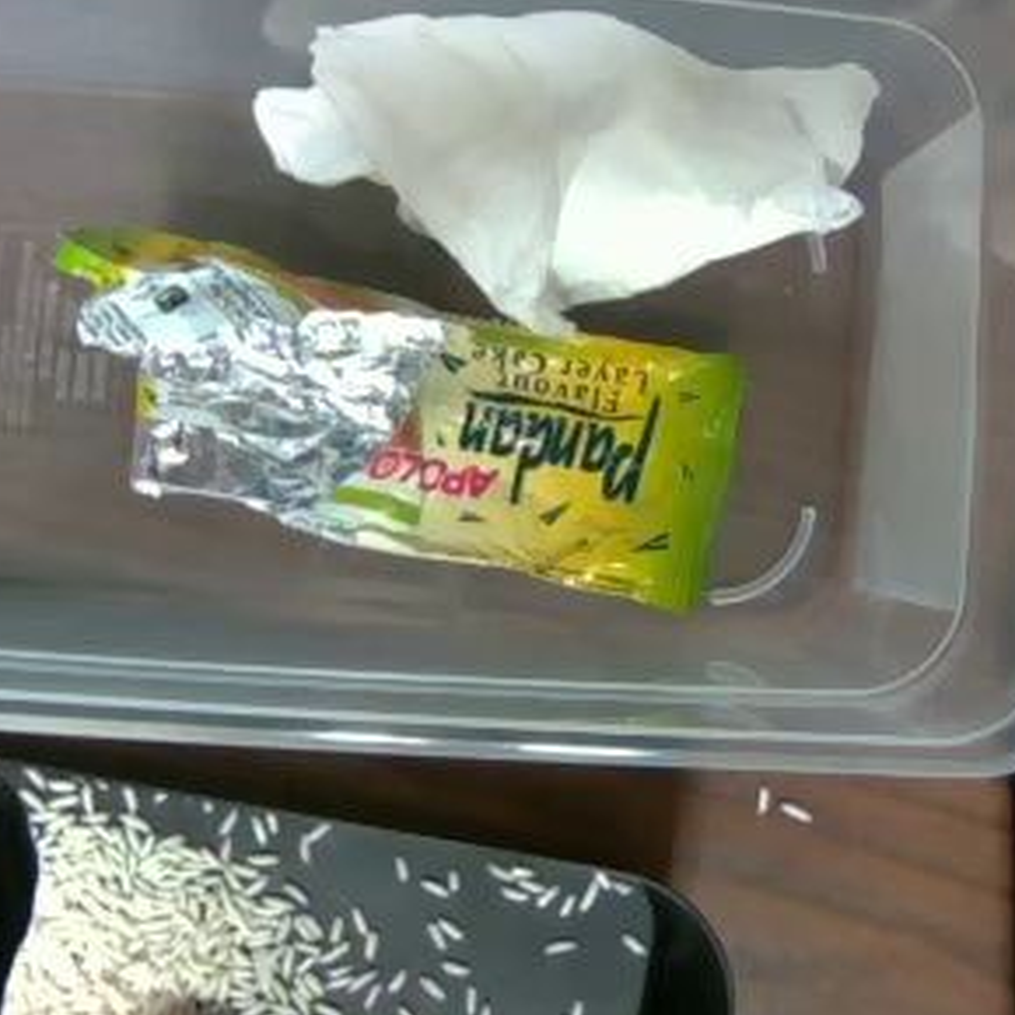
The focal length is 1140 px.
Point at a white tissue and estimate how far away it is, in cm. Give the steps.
Location: (596, 162)
Edges: (288, 173), (848, 173)
Size in the image = 848 - 288 = 560 px
True size ~ 10.6 cm
Distance = focal length * true size / size in the image = 1140 * 10.6 / 560 = 21.6 cm
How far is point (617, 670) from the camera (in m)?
0.26
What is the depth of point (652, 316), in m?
0.26
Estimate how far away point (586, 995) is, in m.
0.25
